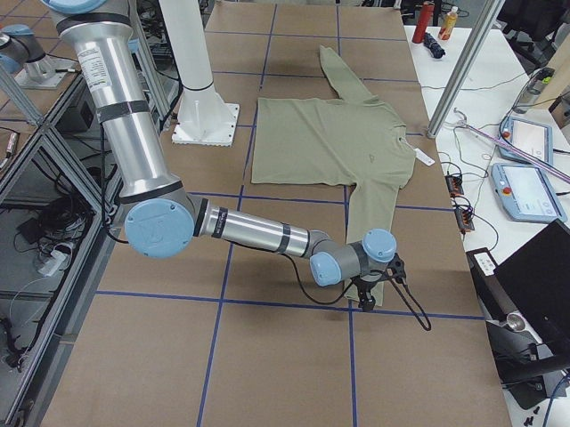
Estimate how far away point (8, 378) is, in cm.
153.9
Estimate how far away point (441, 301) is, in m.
1.02
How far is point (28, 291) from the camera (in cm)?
178.7
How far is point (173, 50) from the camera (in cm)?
116.7
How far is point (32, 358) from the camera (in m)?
1.59
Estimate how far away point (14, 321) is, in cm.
169.6
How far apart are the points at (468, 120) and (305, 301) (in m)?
1.29
